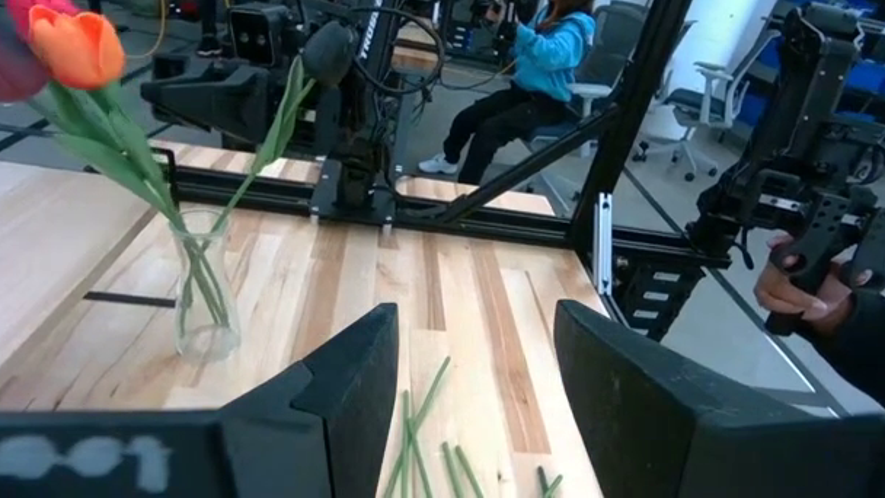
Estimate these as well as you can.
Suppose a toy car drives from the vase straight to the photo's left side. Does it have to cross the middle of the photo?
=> no
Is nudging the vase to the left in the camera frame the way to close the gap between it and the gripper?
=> no
